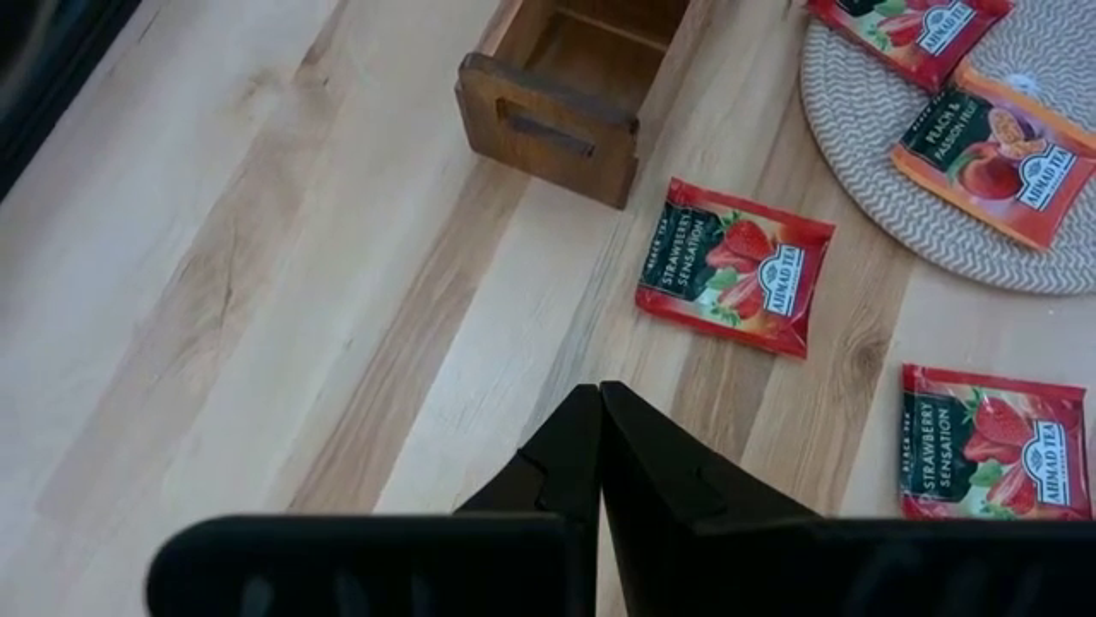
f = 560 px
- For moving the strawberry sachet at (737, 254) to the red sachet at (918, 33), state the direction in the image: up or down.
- Up.
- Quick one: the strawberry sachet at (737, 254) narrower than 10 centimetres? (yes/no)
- Yes.
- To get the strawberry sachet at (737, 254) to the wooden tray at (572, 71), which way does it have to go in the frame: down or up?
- Up.
